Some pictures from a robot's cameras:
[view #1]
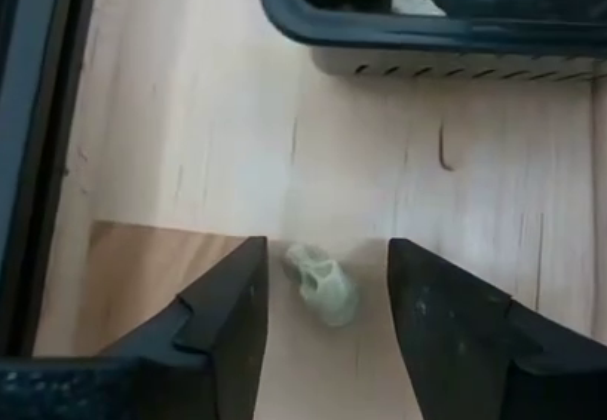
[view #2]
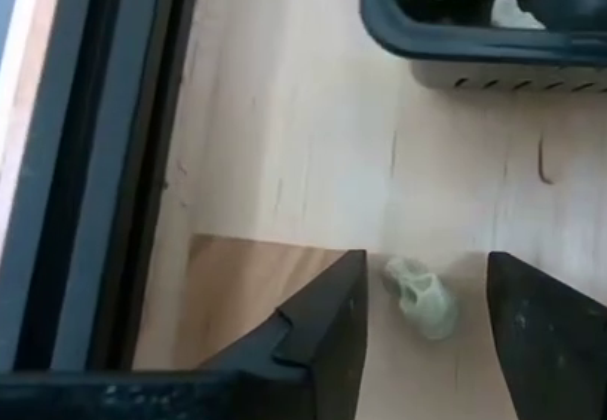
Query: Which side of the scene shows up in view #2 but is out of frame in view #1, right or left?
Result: left
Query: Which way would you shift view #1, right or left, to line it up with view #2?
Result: right
